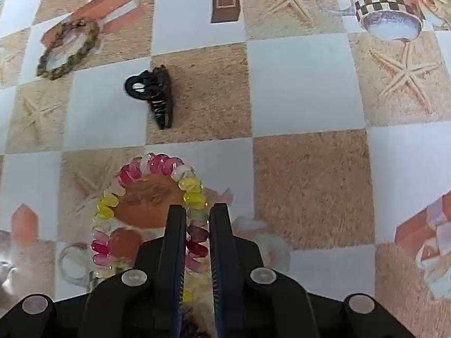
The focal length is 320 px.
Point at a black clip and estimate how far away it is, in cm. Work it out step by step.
Pixel: (155, 82)
Edge pixels: (143, 72), (164, 128)
Span in pixels = sqrt((164 - 143)^2 + (128 - 72)^2) = 60 px
Real span ≈ 3.6 cm
Depth = focal length * real span / span in pixels = 320 * 3.6 / 60 = 19.2 cm
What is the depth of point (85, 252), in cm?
19.0
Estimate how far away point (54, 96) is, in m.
0.234
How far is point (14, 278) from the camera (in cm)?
20.0
